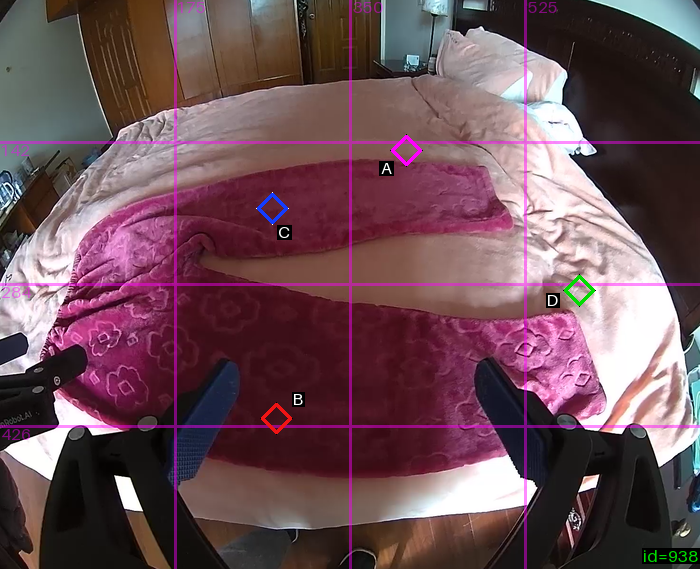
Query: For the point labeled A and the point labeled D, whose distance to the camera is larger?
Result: point labeled A
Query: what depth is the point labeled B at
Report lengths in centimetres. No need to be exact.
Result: 30
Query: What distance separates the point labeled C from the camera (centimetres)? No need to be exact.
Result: 48
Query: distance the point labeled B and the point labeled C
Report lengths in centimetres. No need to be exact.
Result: 34
